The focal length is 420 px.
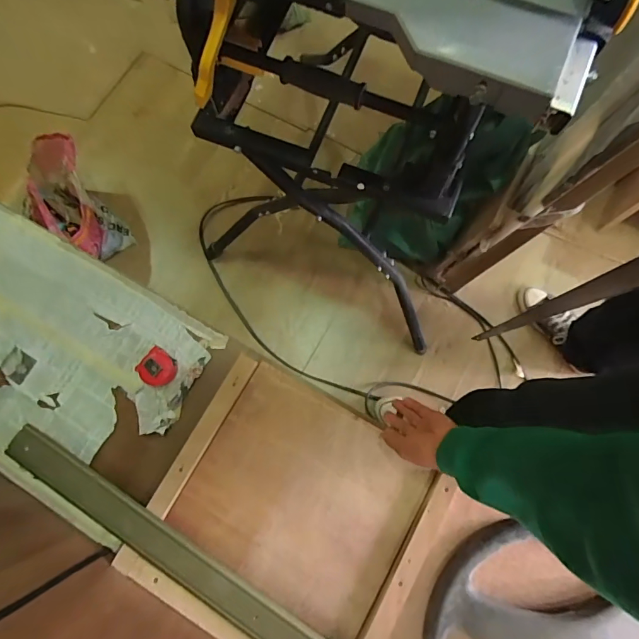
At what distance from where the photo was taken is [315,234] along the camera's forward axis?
123.9 cm

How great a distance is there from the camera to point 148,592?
0.657 m

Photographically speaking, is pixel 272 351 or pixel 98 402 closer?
pixel 98 402

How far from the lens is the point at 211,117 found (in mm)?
694

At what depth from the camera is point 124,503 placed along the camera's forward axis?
0.695 meters

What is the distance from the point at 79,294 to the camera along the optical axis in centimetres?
81.9

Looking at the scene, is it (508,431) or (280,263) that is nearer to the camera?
(508,431)

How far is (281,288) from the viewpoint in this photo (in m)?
1.216

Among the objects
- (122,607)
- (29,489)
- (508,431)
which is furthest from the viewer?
(29,489)

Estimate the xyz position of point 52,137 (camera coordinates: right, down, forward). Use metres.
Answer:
(-0.710, -0.483, 1.102)

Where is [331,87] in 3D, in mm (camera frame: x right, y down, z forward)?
(16, -312, 554)

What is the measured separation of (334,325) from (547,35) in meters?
0.876

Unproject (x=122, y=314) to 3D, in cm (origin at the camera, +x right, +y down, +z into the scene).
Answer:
(-38.3, -1.0, 80.9)

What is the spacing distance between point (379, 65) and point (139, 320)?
0.923 meters

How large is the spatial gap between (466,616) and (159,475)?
0.541m

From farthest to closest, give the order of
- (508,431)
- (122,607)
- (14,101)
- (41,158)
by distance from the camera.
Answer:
(14,101) → (41,158) → (122,607) → (508,431)

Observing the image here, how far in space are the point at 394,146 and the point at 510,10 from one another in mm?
648

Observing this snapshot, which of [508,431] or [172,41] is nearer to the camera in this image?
[508,431]

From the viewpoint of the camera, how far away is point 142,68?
134.4 centimetres

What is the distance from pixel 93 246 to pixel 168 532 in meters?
0.811

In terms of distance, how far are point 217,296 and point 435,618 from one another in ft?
3.101

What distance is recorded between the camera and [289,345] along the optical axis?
1189mm

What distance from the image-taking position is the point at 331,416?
0.753 metres
